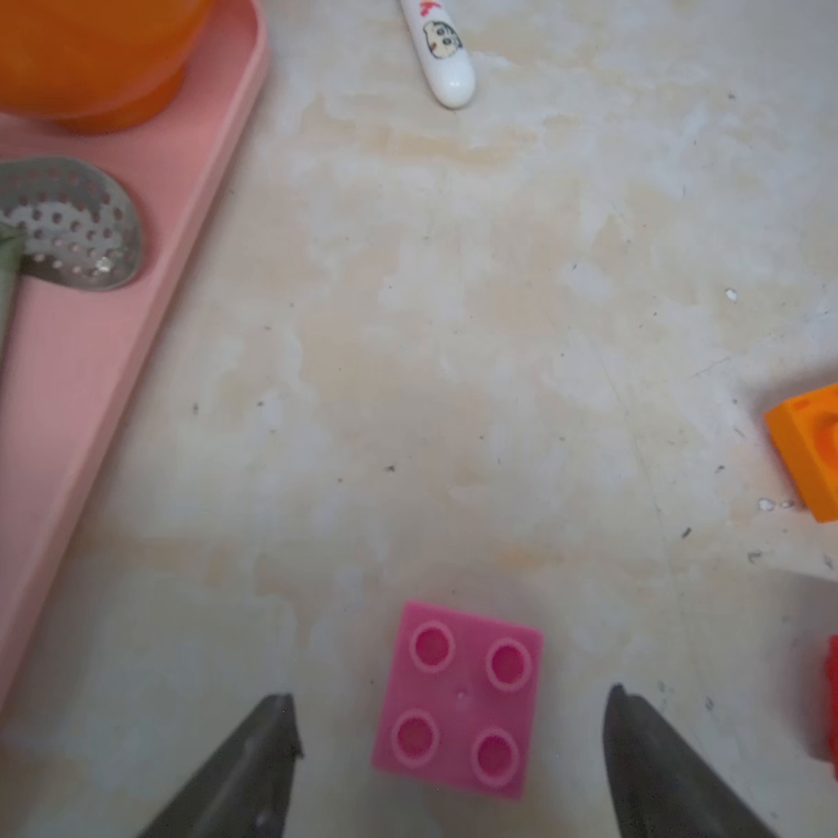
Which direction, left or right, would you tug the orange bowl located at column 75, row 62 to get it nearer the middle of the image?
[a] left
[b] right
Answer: [b]
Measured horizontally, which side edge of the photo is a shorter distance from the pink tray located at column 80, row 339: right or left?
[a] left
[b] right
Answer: [a]
